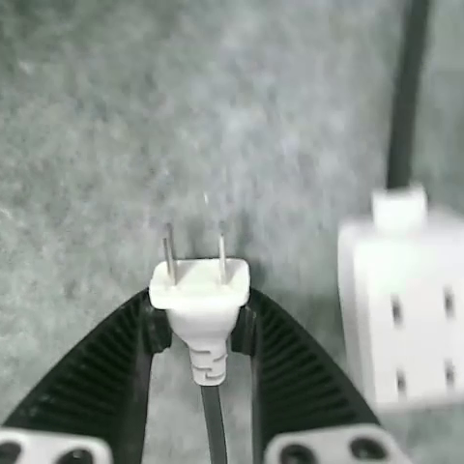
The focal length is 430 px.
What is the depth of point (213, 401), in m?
0.137
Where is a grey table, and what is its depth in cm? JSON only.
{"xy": [18, 144], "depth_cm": 10.5}
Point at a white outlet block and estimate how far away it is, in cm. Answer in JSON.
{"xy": [412, 307], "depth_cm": 10.3}
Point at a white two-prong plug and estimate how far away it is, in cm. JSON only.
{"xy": [198, 288], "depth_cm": 10.8}
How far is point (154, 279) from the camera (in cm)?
11.1
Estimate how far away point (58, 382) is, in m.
0.089
